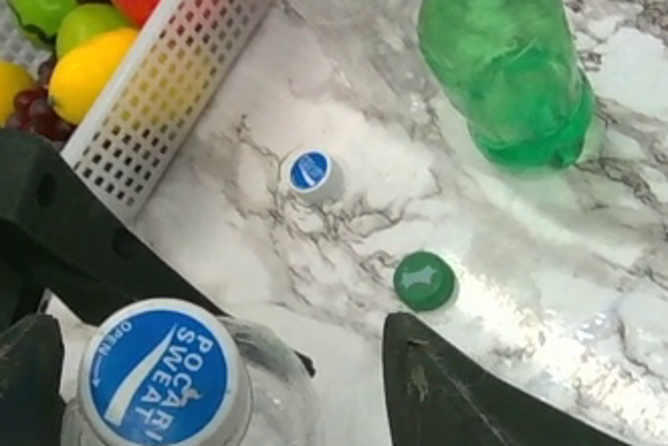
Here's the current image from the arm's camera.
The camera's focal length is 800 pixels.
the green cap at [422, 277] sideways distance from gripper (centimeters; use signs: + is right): +10
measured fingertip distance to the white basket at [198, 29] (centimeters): 38
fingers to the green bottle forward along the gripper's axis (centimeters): 18
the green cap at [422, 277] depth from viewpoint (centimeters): 41
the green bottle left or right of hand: right
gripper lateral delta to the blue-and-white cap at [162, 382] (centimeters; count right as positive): -1
